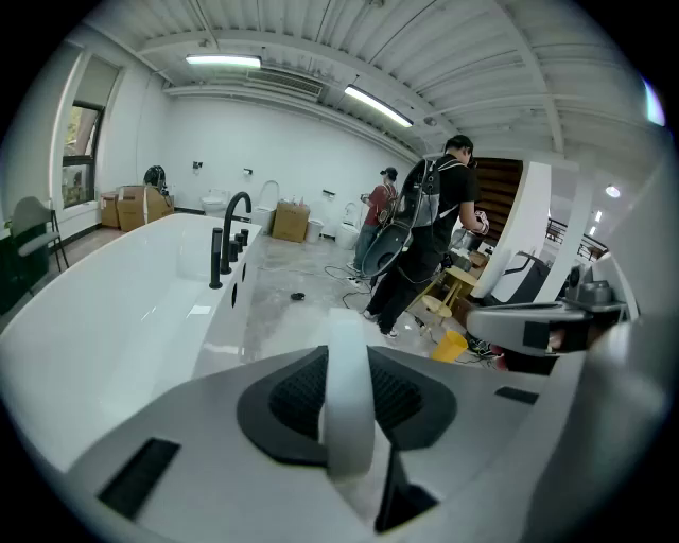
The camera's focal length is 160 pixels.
<question>is pixel (317, 266) further away than 0.93 m from cam
(Y/N)</question>
<answer>Y</answer>
<question>Find the distance between pixel (349, 151) and the camera. [m]</question>
<answer>About 2.83 m</answer>
<question>Compute the norm of the vector from pixel (298, 244) to pixel (349, 151). [m]</question>
<answer>About 2.20 m</answer>
<question>When you look at this photo, can you tell me which of the two, pixel (354, 245) or pixel (298, 244), is positioned farther away from the camera that took it?</question>
<answer>Pixel (354, 245)</answer>
